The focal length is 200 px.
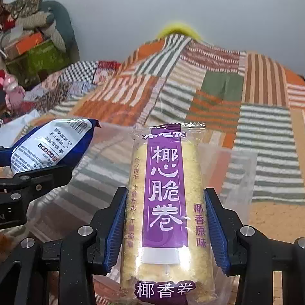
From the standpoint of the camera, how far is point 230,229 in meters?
0.079

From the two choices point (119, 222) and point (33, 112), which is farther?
point (33, 112)

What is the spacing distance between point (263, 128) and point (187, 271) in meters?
0.365

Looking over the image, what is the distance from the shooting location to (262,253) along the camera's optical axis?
2.37 inches

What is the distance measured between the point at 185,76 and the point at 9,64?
1.518 metres

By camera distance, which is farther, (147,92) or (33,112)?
(33,112)

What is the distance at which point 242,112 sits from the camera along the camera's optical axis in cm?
40.8

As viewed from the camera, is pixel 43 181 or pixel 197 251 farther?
pixel 43 181

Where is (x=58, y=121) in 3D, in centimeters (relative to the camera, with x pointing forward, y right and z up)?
(16.7, -8.7, 2.8)

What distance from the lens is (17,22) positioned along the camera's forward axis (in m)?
1.125

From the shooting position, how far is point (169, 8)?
43.19 inches

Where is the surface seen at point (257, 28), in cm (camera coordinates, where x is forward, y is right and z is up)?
(100.2, 69.5, 83.0)

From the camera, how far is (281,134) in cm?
33.1

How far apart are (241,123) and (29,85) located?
1.518 metres

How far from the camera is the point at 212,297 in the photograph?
2.79 inches

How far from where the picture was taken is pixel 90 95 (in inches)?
20.05

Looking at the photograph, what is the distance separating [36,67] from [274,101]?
1.498m
